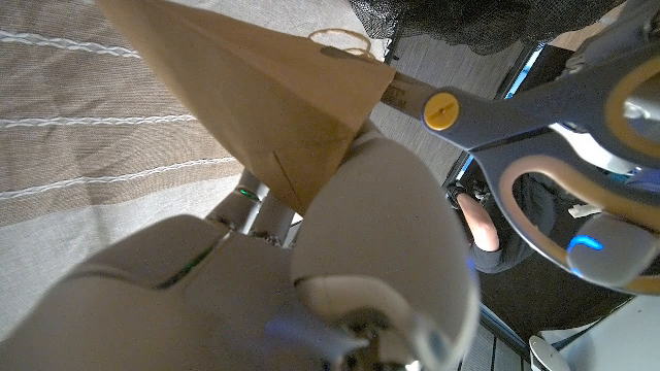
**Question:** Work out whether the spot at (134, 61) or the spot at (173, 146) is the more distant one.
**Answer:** the spot at (173, 146)

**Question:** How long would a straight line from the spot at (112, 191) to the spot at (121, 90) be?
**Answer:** around 0.192 m

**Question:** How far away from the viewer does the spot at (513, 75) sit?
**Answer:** around 1.479 m

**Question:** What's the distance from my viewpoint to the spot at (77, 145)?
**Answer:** around 0.402 m

